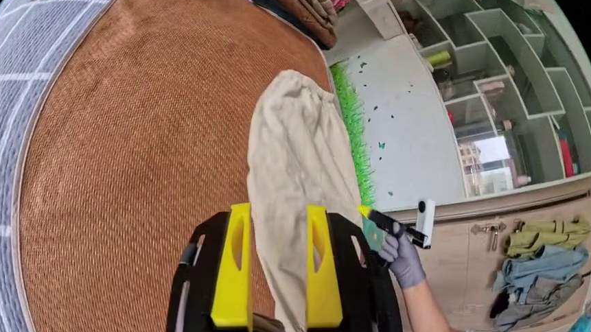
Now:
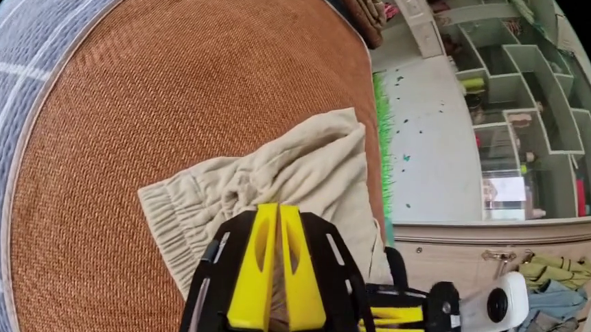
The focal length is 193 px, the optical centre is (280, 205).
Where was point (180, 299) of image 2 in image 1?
out of view
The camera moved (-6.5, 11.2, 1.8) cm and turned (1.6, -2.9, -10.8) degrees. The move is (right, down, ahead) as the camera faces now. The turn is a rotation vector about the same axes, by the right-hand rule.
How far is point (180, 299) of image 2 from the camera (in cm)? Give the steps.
Same point in image 1: out of view, so can't triangulate
Depth: about 18.2 cm
